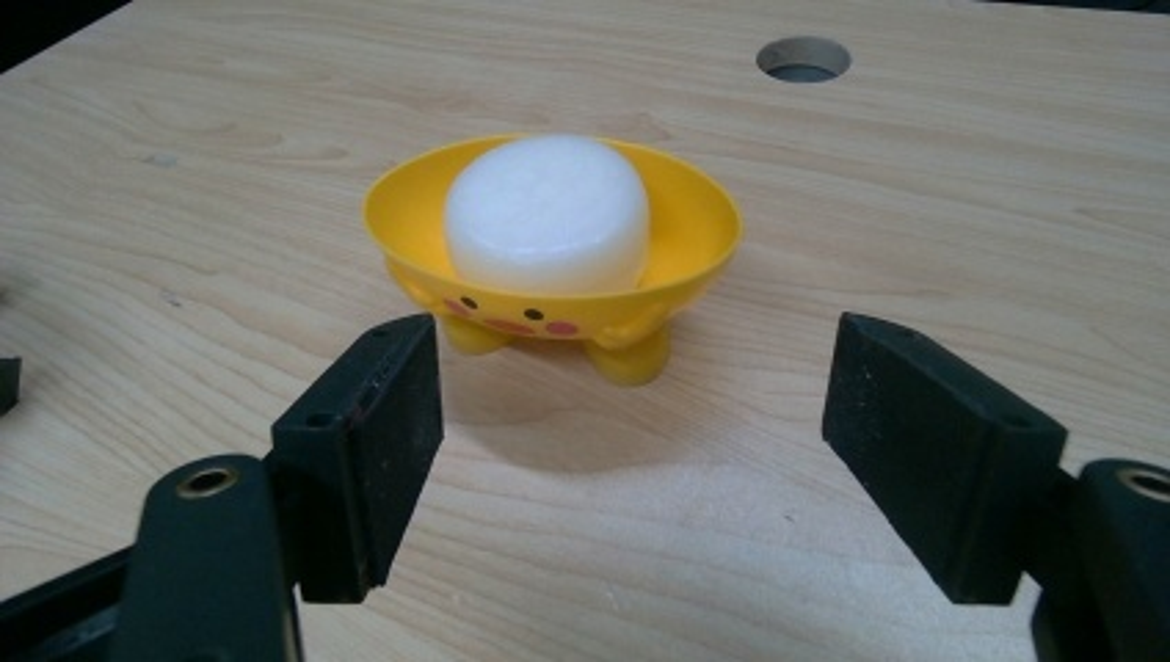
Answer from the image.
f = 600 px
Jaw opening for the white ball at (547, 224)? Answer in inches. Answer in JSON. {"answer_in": 2.5}
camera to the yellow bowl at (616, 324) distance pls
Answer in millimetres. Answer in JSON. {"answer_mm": 176}
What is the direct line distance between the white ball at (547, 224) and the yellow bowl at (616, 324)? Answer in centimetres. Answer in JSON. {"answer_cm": 3.6}
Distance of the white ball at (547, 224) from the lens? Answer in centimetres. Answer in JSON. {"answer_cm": 17.7}
